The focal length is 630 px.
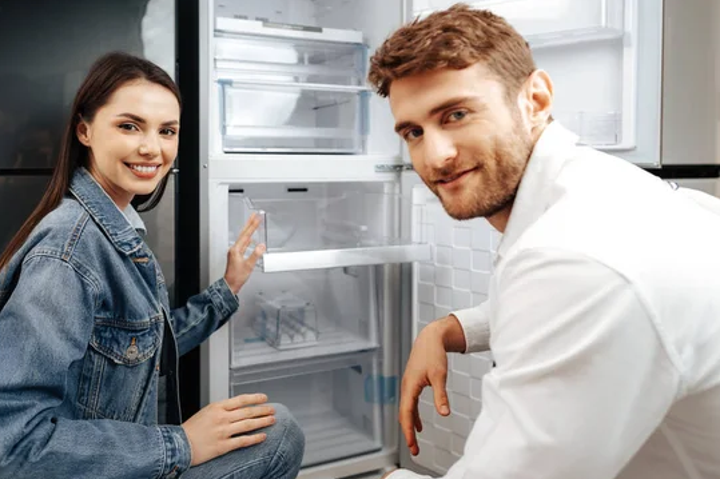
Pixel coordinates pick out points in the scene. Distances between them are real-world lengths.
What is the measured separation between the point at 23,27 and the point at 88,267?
65cm

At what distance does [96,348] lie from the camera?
1.06 meters

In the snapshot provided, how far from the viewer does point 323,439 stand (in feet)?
6.43

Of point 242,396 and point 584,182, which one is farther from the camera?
point 242,396

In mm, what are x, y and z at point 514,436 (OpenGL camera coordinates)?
(155, -198, -640)

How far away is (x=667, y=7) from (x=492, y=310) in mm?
977

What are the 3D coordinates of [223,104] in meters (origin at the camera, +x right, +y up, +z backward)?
(-0.38, 0.38, -1.77)

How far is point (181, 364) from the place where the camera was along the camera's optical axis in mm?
1727

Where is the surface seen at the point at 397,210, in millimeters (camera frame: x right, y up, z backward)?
(112, 88, -1907)

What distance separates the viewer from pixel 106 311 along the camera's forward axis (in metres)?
1.08

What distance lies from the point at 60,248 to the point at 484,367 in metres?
1.06

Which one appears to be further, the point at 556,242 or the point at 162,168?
the point at 162,168

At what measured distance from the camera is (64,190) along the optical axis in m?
1.17

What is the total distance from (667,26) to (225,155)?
1091 mm

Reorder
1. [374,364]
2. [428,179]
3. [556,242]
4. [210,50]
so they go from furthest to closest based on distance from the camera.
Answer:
[374,364] → [210,50] → [428,179] → [556,242]

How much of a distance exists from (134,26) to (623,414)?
130 centimetres

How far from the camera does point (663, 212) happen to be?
2.34ft

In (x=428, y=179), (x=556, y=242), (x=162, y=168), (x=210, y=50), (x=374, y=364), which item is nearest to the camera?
(x=556, y=242)

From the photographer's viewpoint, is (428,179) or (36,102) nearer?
(428,179)

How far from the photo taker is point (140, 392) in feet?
3.72

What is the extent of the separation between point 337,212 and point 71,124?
39.4 inches

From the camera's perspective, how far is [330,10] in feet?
6.79

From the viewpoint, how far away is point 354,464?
188cm
